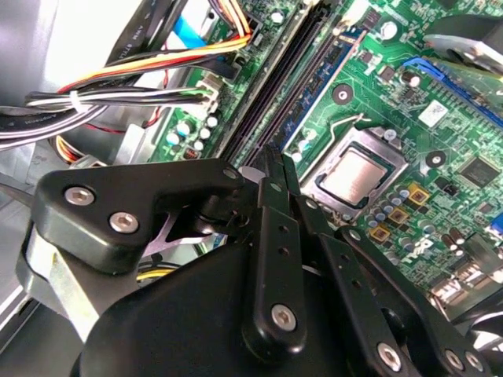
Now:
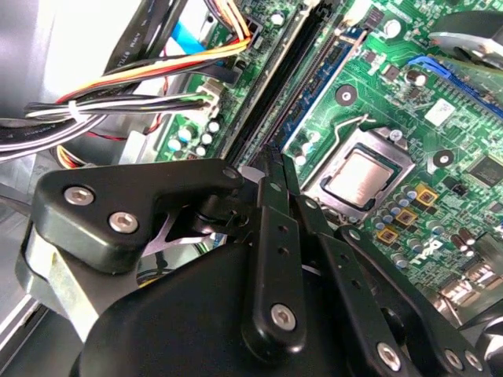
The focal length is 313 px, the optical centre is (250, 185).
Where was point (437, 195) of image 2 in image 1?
[429, 194]
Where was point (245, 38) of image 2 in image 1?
[245, 34]
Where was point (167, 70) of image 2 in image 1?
[168, 63]
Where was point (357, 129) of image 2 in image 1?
[352, 127]
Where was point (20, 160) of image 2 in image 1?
[19, 149]
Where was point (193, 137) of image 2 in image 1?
[192, 131]
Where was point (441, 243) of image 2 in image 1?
[432, 243]
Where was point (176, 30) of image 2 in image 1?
[178, 24]
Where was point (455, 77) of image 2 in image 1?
[448, 79]
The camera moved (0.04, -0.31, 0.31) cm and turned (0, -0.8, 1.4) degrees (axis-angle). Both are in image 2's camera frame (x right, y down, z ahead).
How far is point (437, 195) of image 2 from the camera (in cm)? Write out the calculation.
Same point in image 1: (429, 194)
Lens distortion: small
With the camera's turn undone = (429, 194) rotated by (0, 0.8, -1.4) degrees = (435, 190)
Shift in y = 190 − 195 = -5 px, too small to triangulate
Estimated depth ≈ 20.2 cm
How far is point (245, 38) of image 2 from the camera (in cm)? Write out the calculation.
Same point in image 1: (245, 34)
Lens distortion: small
With the camera's turn undone = (245, 34) rotated by (0, 0.8, -1.4) degrees = (246, 34)
Shift in y = 34 − 38 = -4 px, too small to triangulate
Estimated depth ≈ 13.8 cm
